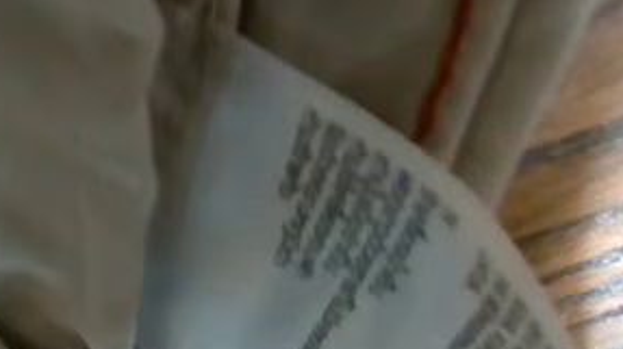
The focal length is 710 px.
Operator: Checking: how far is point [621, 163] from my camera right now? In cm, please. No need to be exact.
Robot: Estimated at 8 centimeters.
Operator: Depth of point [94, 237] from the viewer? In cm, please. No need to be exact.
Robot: The camera is 7 centimeters from point [94, 237].
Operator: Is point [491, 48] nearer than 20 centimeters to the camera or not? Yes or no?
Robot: Yes
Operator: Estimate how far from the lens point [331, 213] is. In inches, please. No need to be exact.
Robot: I'd say 3 inches.
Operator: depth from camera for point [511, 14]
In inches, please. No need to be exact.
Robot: About 3 inches from the camera.
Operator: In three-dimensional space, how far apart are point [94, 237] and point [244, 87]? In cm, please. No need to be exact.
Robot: That's roughly 2 centimeters.
